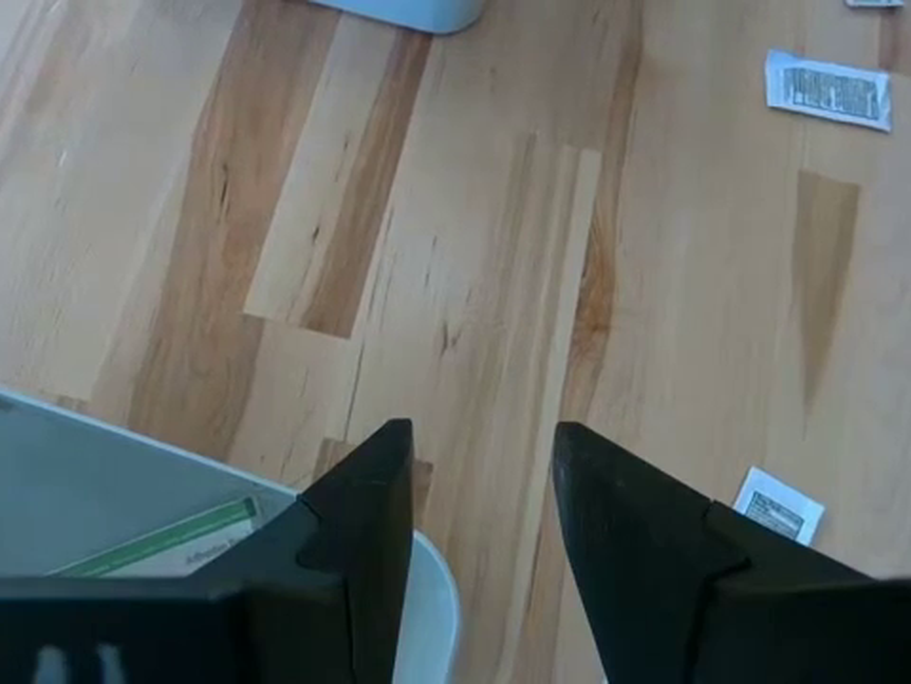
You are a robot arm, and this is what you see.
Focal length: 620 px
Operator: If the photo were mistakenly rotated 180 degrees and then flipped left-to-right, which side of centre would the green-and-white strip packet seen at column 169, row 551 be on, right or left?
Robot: Left
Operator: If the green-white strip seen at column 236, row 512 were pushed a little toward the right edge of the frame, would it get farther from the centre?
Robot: No
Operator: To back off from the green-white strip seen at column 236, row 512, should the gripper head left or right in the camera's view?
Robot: Right
